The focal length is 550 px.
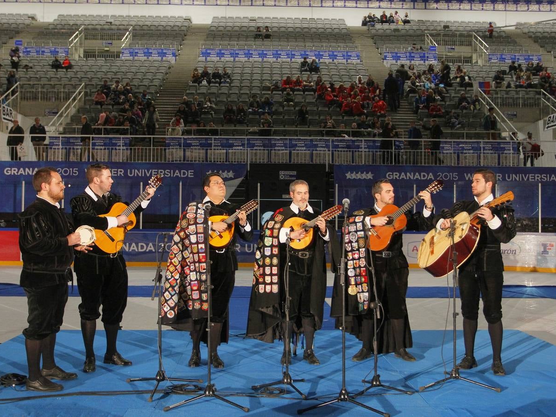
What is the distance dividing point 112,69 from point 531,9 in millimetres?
25625

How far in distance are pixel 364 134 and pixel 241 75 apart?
9.39 meters

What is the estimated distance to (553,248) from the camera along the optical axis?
601 inches

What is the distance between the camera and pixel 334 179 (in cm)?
1725

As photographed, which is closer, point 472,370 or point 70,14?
point 472,370

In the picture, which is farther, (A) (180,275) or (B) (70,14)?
(B) (70,14)

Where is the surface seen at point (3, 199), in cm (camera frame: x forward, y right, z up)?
(1684, -831, 29)

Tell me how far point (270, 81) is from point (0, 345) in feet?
66.5

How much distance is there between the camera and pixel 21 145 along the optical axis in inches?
711

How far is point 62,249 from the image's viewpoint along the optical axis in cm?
544

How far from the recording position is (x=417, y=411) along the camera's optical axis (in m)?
4.95

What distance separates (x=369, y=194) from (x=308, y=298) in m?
10.9

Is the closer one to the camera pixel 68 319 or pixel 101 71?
pixel 68 319

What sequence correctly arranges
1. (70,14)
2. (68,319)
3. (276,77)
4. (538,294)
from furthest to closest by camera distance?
1. (70,14)
2. (276,77)
3. (538,294)
4. (68,319)

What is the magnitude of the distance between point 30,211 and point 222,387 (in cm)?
258

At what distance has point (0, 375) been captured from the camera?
5.99m

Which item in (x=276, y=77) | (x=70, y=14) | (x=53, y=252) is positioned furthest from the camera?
(x=70, y=14)

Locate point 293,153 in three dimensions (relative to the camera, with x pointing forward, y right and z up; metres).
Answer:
(18.04, 0.49, 1.81)

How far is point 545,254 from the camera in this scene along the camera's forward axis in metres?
15.4

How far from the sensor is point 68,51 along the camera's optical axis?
2990 cm

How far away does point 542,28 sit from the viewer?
34773 millimetres

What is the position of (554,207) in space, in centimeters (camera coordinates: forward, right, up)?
(1589, 806, 3)

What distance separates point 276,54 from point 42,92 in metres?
12.7
